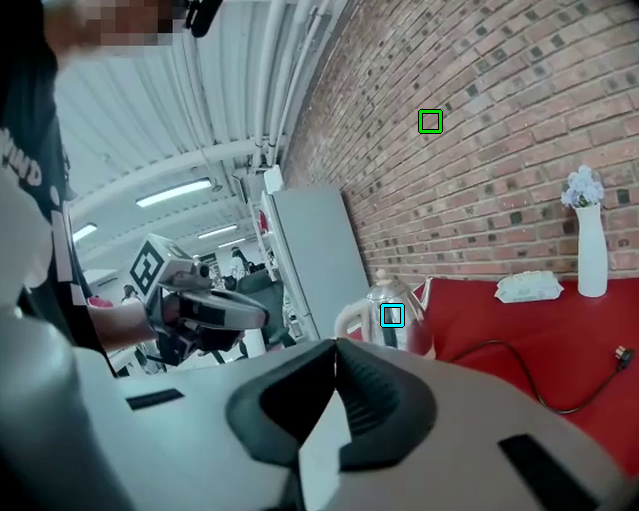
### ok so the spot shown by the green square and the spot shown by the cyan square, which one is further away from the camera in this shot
spot shown by the green square

